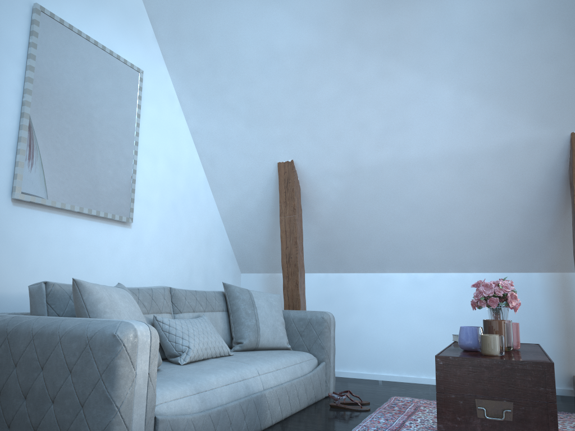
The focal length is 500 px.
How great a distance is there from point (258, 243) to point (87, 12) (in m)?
2.48

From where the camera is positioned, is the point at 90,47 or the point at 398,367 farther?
the point at 398,367

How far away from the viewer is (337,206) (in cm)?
436

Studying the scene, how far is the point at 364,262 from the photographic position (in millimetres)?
4586

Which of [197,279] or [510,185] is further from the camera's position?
[197,279]

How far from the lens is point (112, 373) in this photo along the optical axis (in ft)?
5.59

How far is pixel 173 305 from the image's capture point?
3.11m

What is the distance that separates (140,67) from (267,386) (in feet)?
8.44

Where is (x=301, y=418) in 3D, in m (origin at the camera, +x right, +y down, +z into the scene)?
(0.09, 1.21, 2.97)

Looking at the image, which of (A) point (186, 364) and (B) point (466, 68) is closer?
(A) point (186, 364)

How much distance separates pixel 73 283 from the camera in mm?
2100

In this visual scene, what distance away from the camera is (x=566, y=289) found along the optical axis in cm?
398

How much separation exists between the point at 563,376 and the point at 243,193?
303 centimetres

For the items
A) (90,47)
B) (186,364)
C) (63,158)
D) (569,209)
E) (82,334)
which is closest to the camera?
(82,334)

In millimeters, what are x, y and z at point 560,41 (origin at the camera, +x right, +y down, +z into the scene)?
(1733, -1105, 3166)

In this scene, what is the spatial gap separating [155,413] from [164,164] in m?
2.50

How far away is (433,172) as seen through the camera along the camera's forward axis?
12.8 ft

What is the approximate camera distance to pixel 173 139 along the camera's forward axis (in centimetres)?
420

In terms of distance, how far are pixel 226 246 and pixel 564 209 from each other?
9.69ft

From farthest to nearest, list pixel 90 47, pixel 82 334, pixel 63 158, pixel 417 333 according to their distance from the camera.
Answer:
pixel 417 333
pixel 90 47
pixel 63 158
pixel 82 334

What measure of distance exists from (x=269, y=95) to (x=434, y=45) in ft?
4.31

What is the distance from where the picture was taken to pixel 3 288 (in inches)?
107

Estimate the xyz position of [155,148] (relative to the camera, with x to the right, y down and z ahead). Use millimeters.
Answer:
(-1053, -536, 3980)
